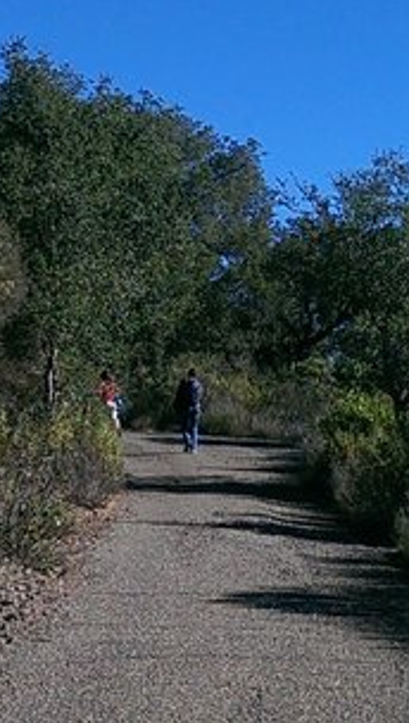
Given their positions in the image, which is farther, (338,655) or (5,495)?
(5,495)

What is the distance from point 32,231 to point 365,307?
8.16m

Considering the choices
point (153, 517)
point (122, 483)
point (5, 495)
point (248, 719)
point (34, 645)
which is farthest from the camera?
point (122, 483)

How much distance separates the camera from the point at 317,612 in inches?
527

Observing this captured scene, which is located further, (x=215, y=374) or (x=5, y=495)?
(x=215, y=374)

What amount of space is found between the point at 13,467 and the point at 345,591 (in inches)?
131

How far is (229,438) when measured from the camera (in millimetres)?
47826

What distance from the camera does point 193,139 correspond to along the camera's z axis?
209 feet

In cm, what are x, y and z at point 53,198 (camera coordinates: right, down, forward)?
(-222, -240, 2347)

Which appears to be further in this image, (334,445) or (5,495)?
(334,445)

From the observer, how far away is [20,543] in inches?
580

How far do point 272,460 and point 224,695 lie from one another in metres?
26.8

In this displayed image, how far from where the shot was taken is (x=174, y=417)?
52.4m

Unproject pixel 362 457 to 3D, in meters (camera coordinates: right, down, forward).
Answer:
(2.48, 1.51, 25.17)

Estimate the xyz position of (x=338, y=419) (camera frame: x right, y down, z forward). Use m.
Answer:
(2.57, 1.12, 30.74)

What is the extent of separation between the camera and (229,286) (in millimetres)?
57599

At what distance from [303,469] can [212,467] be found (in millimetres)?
1892

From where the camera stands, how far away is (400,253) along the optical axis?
28663 mm

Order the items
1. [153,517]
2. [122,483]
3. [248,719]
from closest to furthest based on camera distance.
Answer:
[248,719]
[153,517]
[122,483]

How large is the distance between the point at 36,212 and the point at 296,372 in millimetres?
25625

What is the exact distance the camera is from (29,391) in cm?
2256

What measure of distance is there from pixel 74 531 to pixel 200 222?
143ft

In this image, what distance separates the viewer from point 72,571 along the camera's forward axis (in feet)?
49.6
